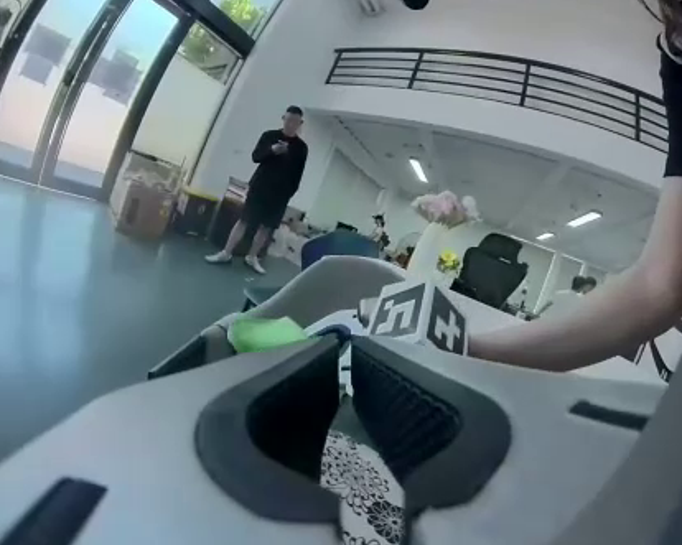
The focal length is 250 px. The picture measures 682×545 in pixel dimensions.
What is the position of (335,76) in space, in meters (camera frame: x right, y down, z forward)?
(-0.092, -3.033, 3.096)

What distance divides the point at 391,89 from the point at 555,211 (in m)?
3.487

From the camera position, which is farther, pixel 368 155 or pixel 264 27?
pixel 368 155

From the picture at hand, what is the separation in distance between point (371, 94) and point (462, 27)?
1.722m

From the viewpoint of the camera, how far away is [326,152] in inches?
161.27

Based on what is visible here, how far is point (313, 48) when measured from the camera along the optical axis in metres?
2.721

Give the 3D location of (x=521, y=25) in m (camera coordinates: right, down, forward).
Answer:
(2.437, -3.054, 1.767)

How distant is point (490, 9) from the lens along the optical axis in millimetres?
1904

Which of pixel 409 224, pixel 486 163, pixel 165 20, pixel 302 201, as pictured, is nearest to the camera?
pixel 165 20

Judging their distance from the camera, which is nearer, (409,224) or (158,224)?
(158,224)

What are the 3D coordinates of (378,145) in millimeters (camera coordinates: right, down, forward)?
(719, -2388, 4257)

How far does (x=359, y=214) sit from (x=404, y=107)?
11.440ft

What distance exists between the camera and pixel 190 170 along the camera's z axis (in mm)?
2638

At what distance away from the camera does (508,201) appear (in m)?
3.991

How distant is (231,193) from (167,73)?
159.4cm

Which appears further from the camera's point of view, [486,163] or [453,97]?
[486,163]

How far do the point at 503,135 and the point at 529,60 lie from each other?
3.933ft

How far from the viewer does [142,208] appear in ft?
5.970

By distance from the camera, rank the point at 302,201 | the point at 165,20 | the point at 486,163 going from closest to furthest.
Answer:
1. the point at 165,20
2. the point at 486,163
3. the point at 302,201

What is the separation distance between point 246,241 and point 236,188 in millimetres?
655

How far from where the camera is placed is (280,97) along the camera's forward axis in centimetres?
281.7

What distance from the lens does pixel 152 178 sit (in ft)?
6.177

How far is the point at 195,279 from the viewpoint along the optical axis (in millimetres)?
1772
